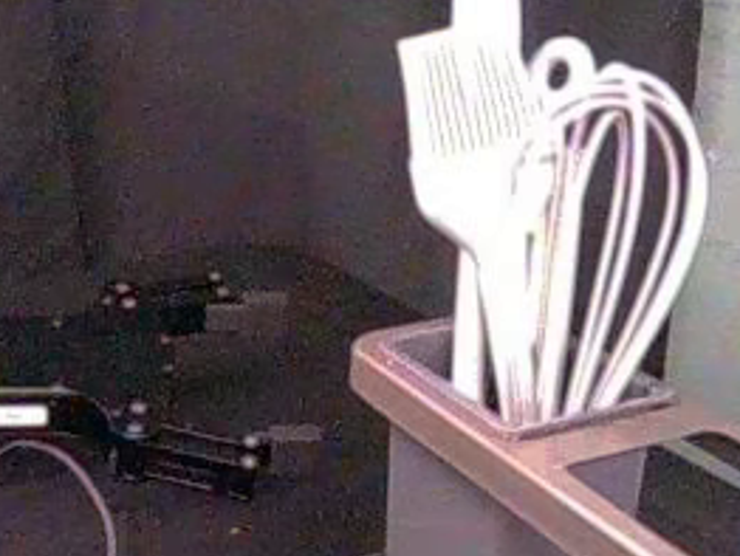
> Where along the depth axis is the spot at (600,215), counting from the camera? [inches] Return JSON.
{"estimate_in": 38.0}
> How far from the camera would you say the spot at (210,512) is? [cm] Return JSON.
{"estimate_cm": 53.3}
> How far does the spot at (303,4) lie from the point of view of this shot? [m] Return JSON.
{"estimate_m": 0.863}
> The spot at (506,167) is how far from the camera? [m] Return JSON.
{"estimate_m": 0.291}
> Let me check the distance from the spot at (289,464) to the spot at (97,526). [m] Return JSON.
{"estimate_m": 0.152}
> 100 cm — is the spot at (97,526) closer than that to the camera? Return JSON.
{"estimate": true}
